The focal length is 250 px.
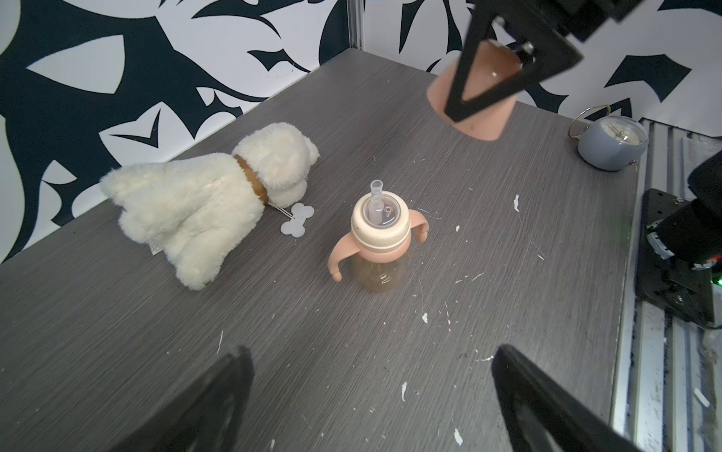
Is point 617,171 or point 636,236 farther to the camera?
point 617,171

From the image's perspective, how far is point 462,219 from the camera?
383 mm

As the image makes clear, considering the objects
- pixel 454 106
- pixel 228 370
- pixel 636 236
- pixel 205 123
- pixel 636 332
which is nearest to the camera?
pixel 228 370

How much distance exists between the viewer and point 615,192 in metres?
0.410

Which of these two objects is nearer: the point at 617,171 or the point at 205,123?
the point at 617,171

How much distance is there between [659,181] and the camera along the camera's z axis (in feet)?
1.387

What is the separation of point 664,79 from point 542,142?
0.248 meters

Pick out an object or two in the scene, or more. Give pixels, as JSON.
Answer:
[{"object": "bottle", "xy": [376, 276]}]

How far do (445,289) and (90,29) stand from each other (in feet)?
1.925

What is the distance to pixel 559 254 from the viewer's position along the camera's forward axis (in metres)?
0.347

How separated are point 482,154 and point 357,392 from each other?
1.345 feet

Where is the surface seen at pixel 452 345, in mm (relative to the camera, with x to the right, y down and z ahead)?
(95, 135, 285)

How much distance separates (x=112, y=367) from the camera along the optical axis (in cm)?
27.4

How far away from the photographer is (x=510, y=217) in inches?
15.12

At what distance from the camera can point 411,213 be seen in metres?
0.279

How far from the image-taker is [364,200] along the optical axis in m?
0.252

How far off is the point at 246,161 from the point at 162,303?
0.195m

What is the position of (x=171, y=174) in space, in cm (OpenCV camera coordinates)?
(-22.0, -4.5, 28.1)
